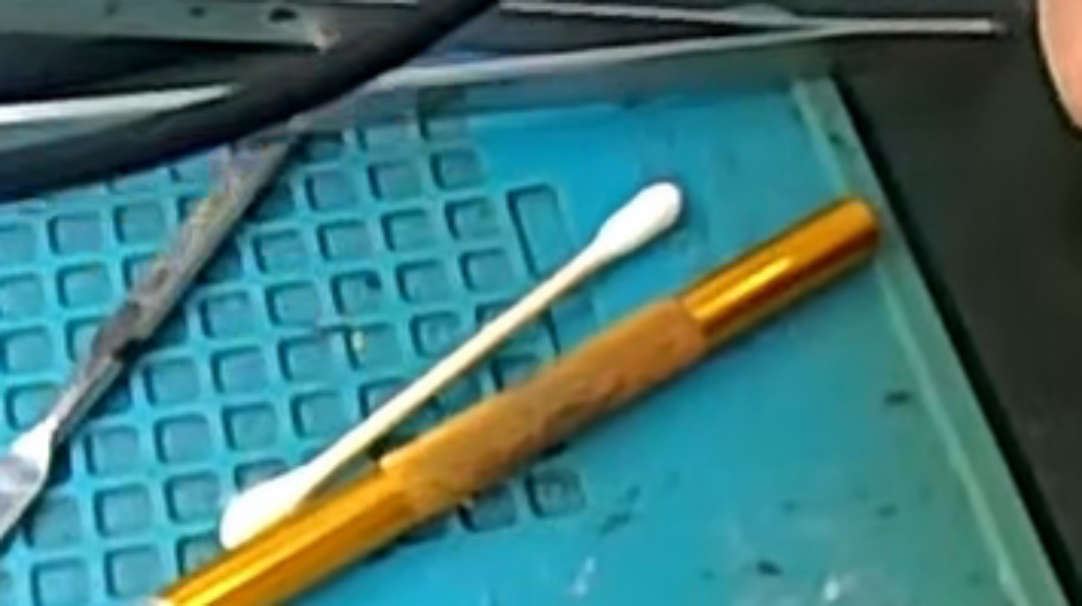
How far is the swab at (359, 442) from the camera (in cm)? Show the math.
Edge pixels: (220, 534), (681, 191)
True size: about 6.7 cm
Size in the image = sqrt((681 - 220)^2 + (534 - 191)^2) = 575 px
Focal length: about 2120 px
Depth = focal length * true size / size in the image = 2120 * 6.7 / 575 = 24.7 cm
